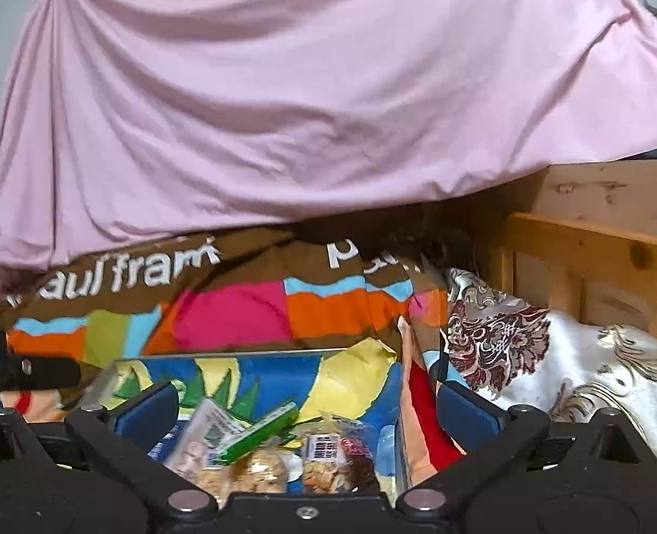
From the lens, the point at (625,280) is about 29.9 centimeters away.
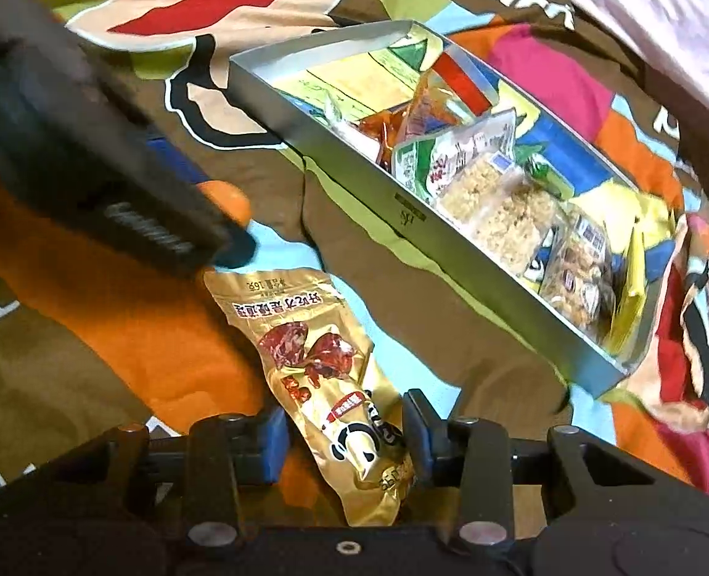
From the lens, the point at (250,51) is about 31.5 centimeters away.
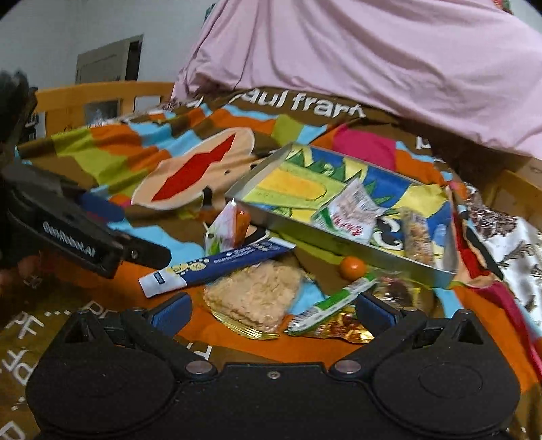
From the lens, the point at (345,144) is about 51.8 centimeters away.
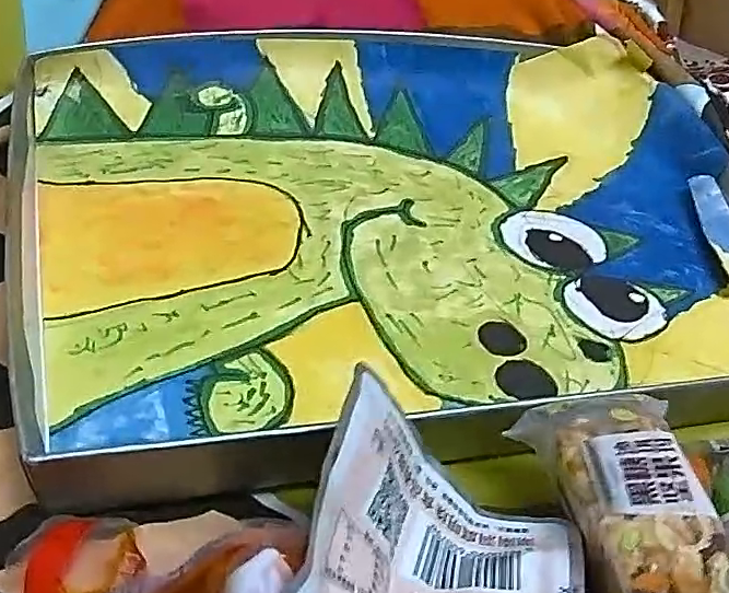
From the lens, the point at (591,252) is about 37.6 centimeters away.
